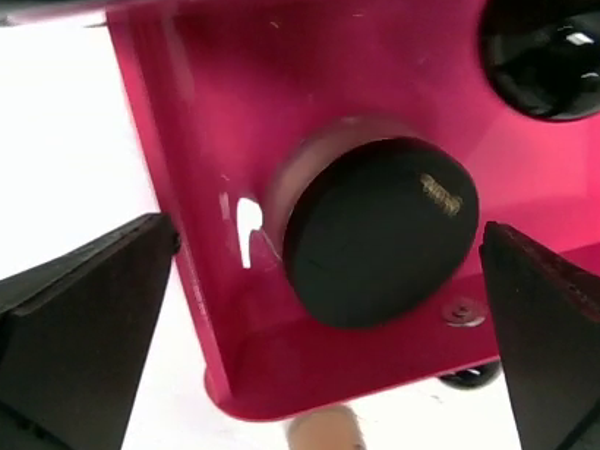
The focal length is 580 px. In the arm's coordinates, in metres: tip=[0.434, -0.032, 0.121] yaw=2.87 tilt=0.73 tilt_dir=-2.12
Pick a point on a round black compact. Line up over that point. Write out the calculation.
Round black compact: at (376, 230)
Going straight down, the gripper lands at: (310, 213)
Error right in the picture: about 0.019 m
Error up in the picture: about -0.006 m
Picture right, in the arm's axes = (cos(yaw), sin(yaw)) = (cos(2.87), sin(2.87)) = (-0.963, 0.268)
Picture up, in the arm's axes = (-sin(yaw), cos(yaw)) = (-0.268, -0.963)
Move = error right * picture right + error up * picture up = 0.019 * (-0.963, 0.268) + (-0.006) * (-0.268, -0.963) = (-0.017, 0.011) m
Goal = tip + move = (0.434, -0.032) + (-0.017, 0.011) = (0.417, -0.021) m
Length of the move = sqrt((-0.017)^2 + 0.011^2) = 0.02025 m
Lined up to begin with (within 0.02 m)? 0.02025 >= 0.02, so no
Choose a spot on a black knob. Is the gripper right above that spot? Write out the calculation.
Black knob: at (567, 38)
Going straight down, the gripper lands at: (310, 213)
Error right in the picture: about 0.030 m
Error up in the picture: about 0.048 m
Picture right, in the arm's axes = (cos(yaw), sin(yaw)) = (cos(2.87), sin(2.87)) = (-0.963, 0.268)
Picture up, in the arm's axes = (-sin(yaw), cos(yaw)) = (-0.268, -0.963)
Move = error right * picture right + error up * picture up = 0.030 * (-0.963, 0.268) + 0.048 * (-0.268, -0.963) = (-0.042, -0.038) m
Goal = tip + move = (0.434, -0.032) + (-0.042, -0.038) = (0.392, -0.070) m
Length of the move = sqrt((-0.042)^2 + (-0.038)^2) = 0.057 m
Lined up (within 0.02 m)? 0.057 >= 0.02, so no
